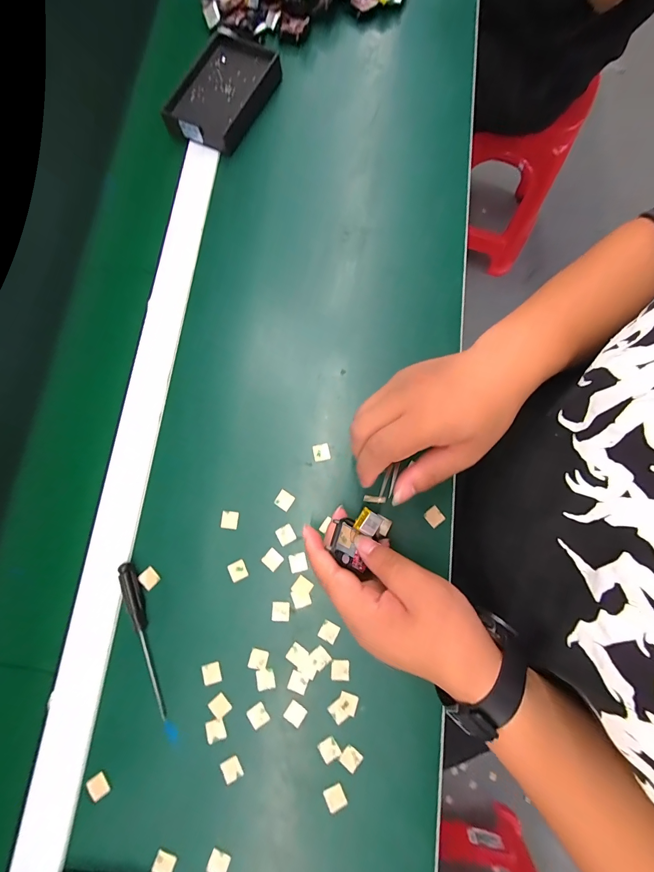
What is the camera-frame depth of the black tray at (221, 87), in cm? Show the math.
Opposite edges: (255, 42), (188, 140)
Actual span parallel to the image plane ≈ 14.6 cm
Span in the image = √((255 - 188)² + (140 - 42)²) = 119 px
Focal length ≈ 340 px
Distance from the camera = focal length · actual span / span in the image = 340 · 14.6 / 119 = 41.7 cm
